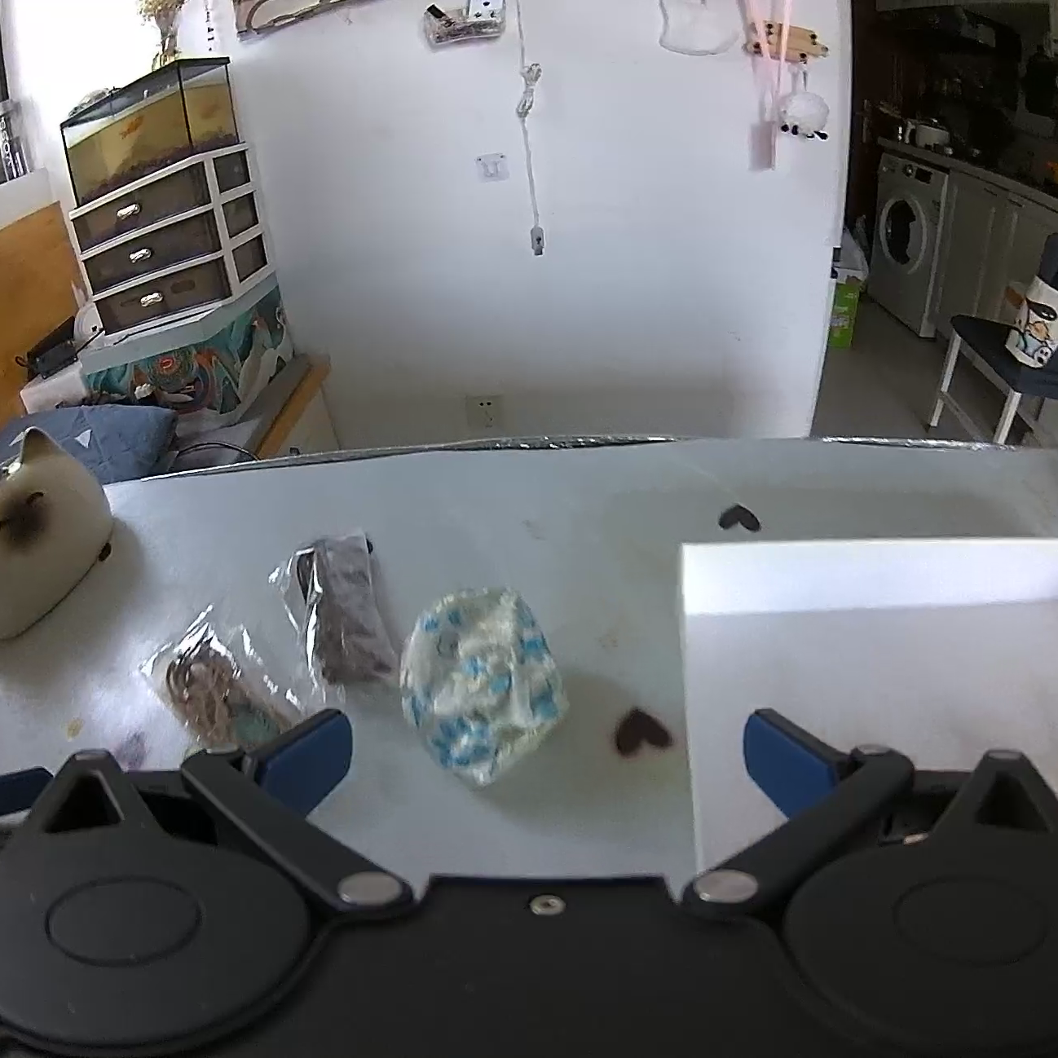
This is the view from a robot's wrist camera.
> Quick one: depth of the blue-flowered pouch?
26.2 cm
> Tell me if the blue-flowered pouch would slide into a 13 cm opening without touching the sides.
yes
